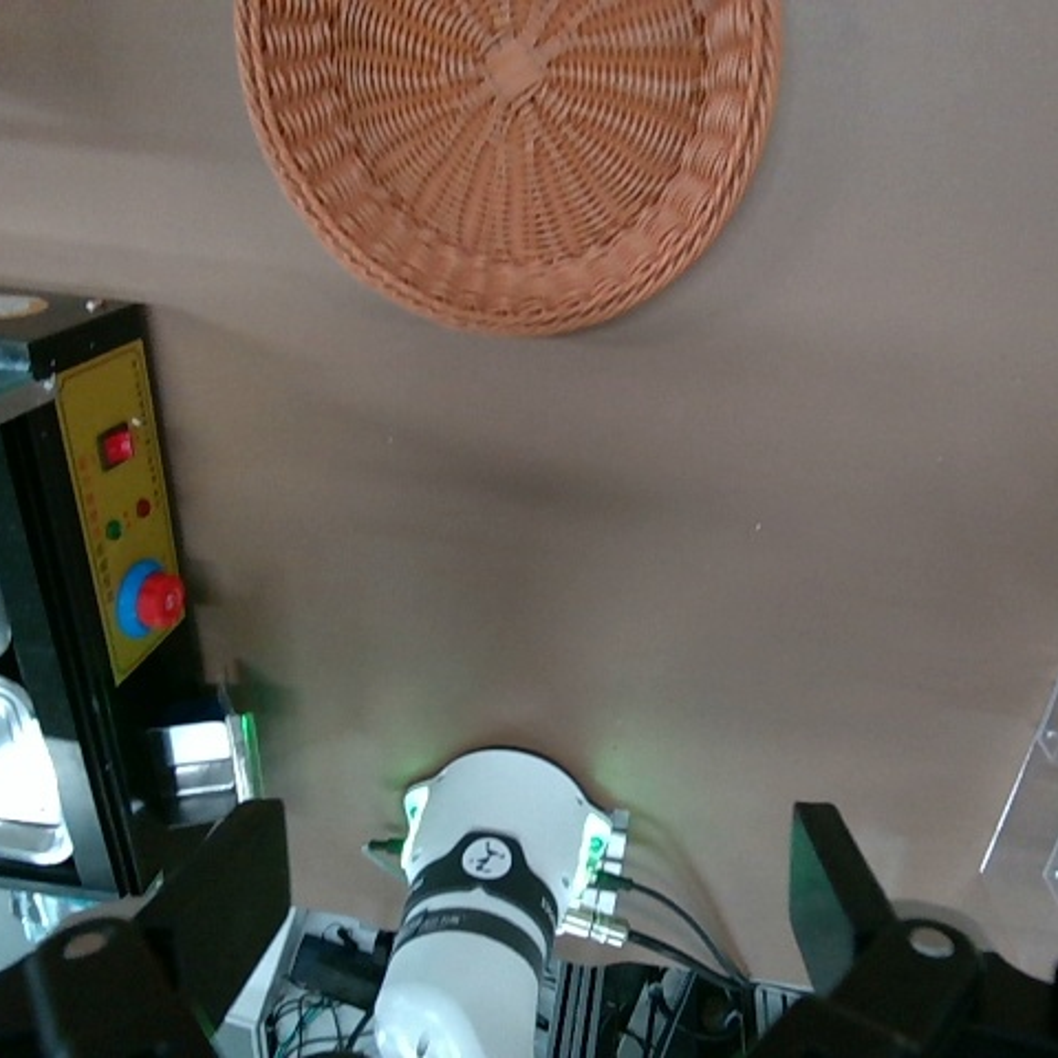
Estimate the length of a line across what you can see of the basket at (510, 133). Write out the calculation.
Actual span ≈ 27.5 cm
Opposite edges: (272, 167), (754, 167)
Span in the image = 754 − 272 = 482 px
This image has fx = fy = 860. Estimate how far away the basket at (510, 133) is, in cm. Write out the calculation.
Depth = focal length × actual span / span in the image = 860 × 27.5 / 482 = 49.1 cm
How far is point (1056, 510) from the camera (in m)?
0.599
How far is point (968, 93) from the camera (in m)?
0.487
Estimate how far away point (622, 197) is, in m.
0.522
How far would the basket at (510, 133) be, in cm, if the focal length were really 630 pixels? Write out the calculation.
Depth = focal length × actual span / span in the image = 630 × 27.5 / 482 = 35.9 cm
